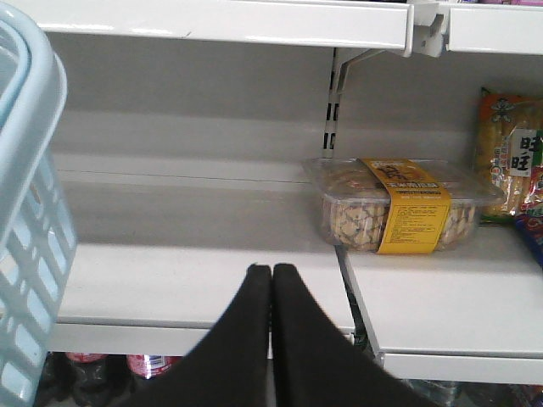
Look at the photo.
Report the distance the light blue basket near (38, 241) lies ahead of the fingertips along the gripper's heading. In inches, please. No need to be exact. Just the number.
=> 3
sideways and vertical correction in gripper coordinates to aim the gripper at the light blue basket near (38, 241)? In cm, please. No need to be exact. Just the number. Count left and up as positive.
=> +12, -3
